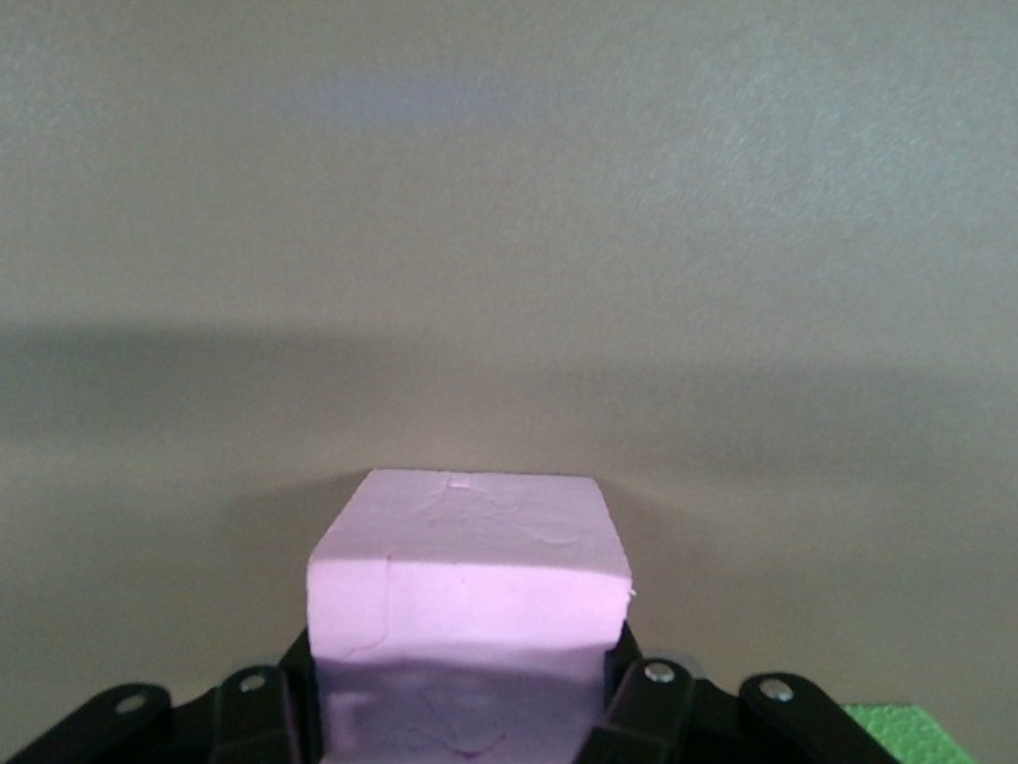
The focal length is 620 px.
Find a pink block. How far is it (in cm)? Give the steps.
Location: (468, 596)
Endpoints: (309, 616), (624, 616)
Apparent size = 624 - 309 = 315 px
Actual size ≈ 6.1 cm
Depth = focal length * actual size / apparent size = 620 * 6.1 / 315 = 12.0 cm
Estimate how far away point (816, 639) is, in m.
0.191
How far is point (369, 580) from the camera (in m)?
0.114
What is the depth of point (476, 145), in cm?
16.1
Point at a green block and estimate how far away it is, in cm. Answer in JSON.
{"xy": [913, 739], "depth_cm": 18.1}
